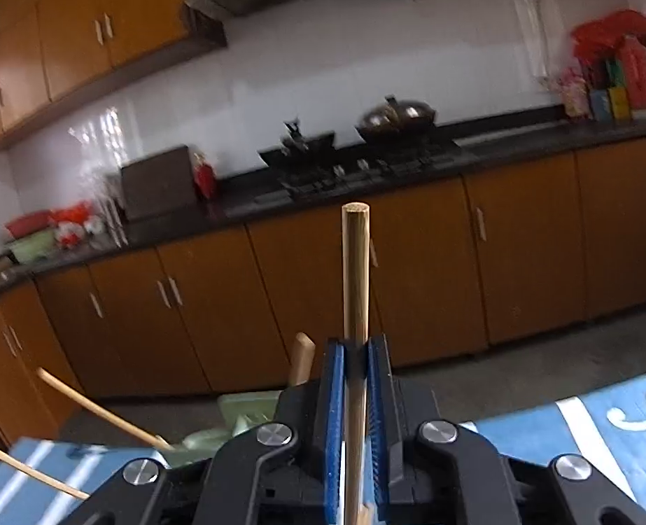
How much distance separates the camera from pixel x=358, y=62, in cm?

Approximately 174.8 cm.

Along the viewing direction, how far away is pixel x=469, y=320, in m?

Approximately 1.487 m.

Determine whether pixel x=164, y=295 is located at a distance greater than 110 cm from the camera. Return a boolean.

True

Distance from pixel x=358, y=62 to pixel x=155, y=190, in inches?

Approximately 44.4 in.

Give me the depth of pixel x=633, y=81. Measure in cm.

Approximately 127.1 cm.

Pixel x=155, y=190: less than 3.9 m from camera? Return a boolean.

True

